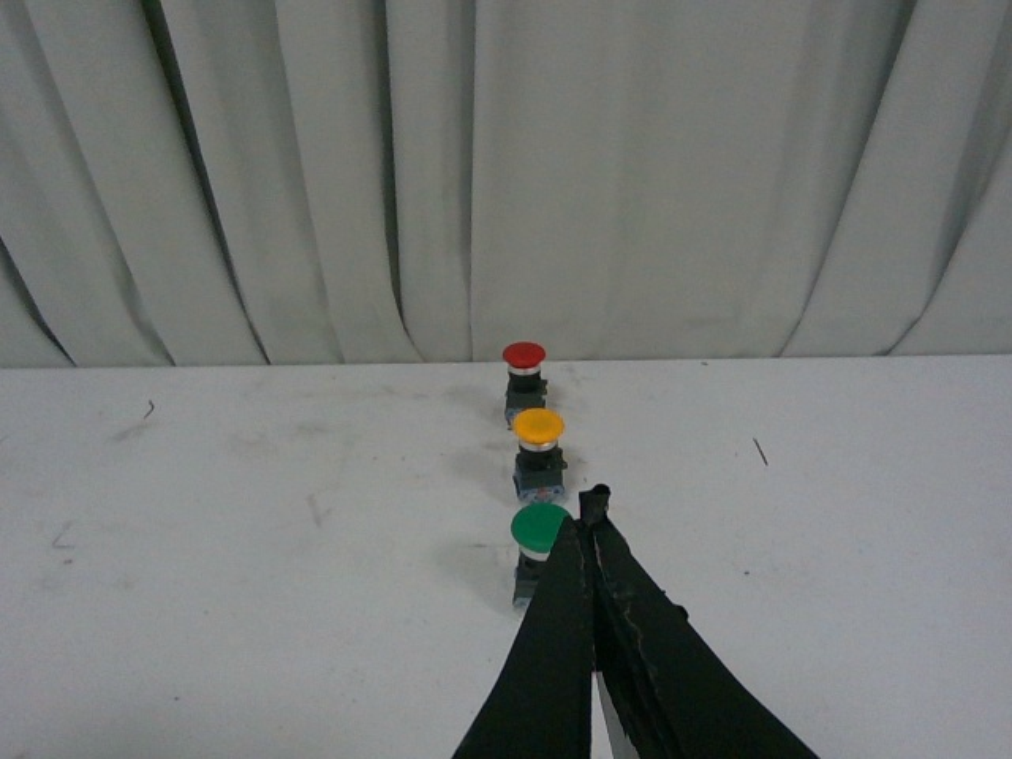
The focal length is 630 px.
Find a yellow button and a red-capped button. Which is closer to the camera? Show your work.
Yellow button: pixel (535, 426), depth ≈ 45.9 cm
Red-capped button: pixel (522, 354), depth ≈ 55.3 cm
Comparison: 45.9 < 55.3
Closer: yellow button
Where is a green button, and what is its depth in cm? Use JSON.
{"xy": [535, 525], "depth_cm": 37.1}
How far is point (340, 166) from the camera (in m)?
0.55
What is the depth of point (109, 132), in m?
0.54
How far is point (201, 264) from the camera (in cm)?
61.8
